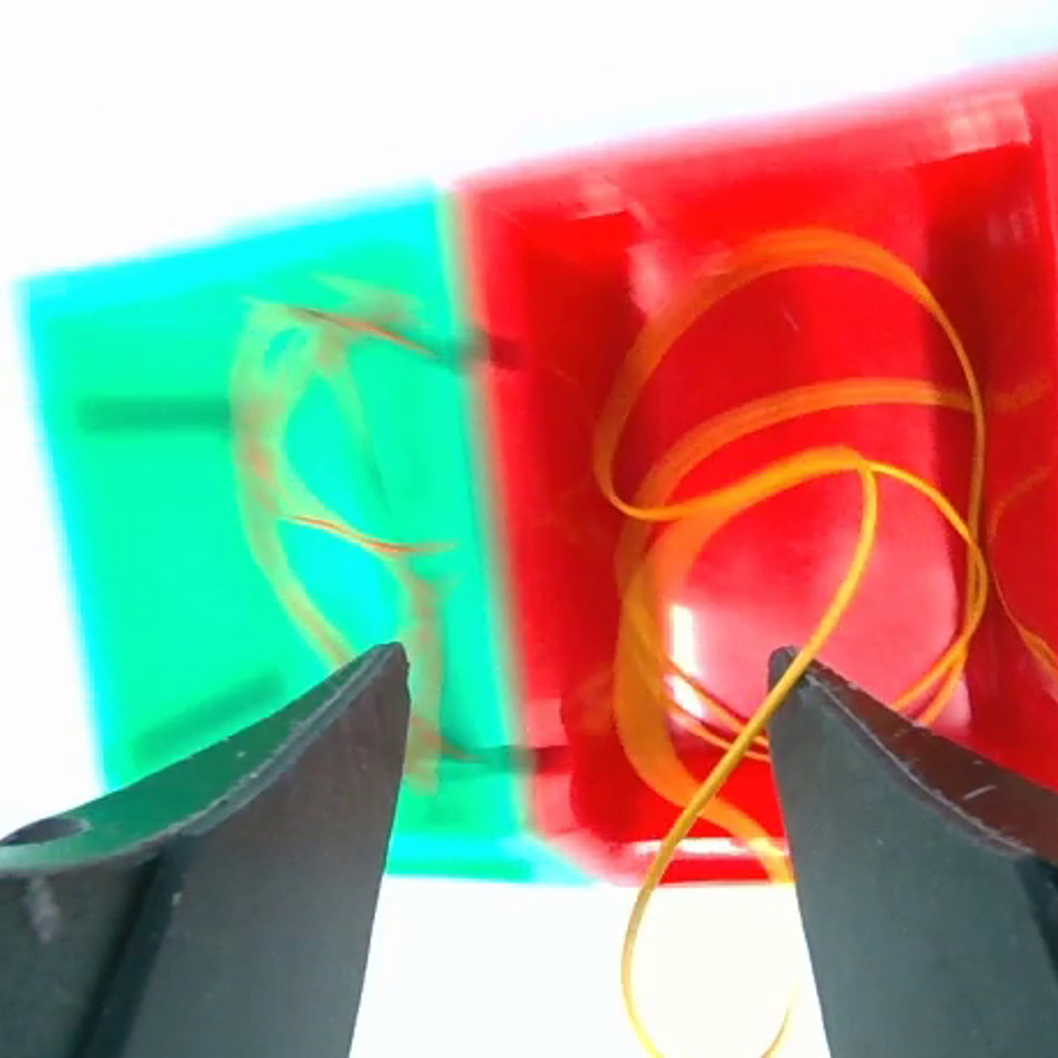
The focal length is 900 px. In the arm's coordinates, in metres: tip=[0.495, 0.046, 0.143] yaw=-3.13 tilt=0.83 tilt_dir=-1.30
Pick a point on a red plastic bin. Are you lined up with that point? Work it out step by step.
Red plastic bin: at (967, 178)
Going straight down, the gripper lands at: (699, 580)
Gap right in the picture: about 0.064 m
Gap up in the picture: about 0.091 m
Picture right, in the arm's axes = (cos(yaw), sin(yaw)) = (cos(-3.13), sin(-3.13)) = (-1.000, -0.012)
Picture up, in the arm's axes = (-sin(yaw), cos(yaw)) = (0.012, -1.000)
Move = gap right * picture right + gap up * picture up = 0.064 * (-1.000, -0.012) + 0.091 * (0.012, -1.000) = (-0.063, -0.092) m
Goal = tip + move = (0.495, 0.046) + (-0.063, -0.092) = (0.432, -0.046) m
Length of the move = sqrt((-0.063)^2 + (-0.092)^2) = 0.112 m
Lined up (within 0.02 m)? 0.112 >= 0.02, so no
